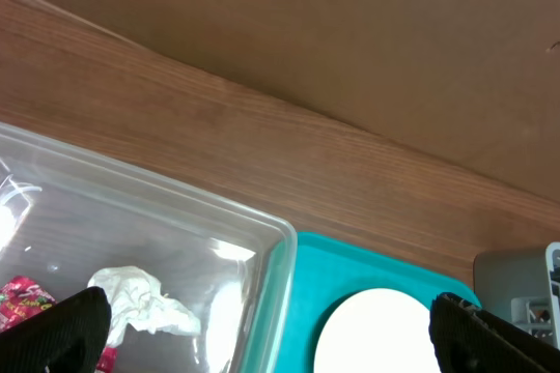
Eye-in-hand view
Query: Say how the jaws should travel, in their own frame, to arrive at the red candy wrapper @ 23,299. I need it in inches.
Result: Left by 8.9 inches, then down by 6.1 inches, then forward by 6.2 inches.
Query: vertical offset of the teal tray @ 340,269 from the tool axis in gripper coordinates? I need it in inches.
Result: Down by 8.3 inches.
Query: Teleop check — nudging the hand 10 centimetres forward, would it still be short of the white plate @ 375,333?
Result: Yes.
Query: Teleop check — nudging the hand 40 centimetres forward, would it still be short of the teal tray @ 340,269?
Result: No.
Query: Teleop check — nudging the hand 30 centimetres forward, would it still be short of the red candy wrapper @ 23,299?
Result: No.
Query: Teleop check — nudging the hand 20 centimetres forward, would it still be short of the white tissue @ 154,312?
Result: No.
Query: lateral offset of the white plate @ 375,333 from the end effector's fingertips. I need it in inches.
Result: Right by 5.1 inches.
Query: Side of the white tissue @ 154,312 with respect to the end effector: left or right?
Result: Left.
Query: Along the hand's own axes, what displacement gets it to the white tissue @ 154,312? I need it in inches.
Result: Left by 4.4 inches, then down by 6.9 inches, then forward by 6.4 inches.
